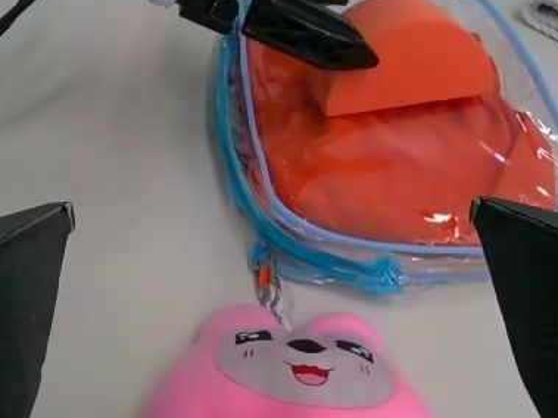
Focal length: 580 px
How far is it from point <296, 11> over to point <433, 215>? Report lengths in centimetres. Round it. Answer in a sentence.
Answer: The estimated distance from point <433, 215> to point <296, 11> is 12 cm.
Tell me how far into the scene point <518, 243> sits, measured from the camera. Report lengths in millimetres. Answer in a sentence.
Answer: The z-distance from the camera to point <518, 243> is 88 mm.
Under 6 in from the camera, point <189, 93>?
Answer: nope
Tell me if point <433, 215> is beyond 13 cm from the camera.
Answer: yep
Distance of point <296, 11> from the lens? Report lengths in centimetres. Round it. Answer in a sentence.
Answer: Point <296, 11> has a depth from the camera of 27 cm.
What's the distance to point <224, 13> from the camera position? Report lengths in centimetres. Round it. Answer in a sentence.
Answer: In this image, the depth of point <224, 13> is roughly 28 cm.
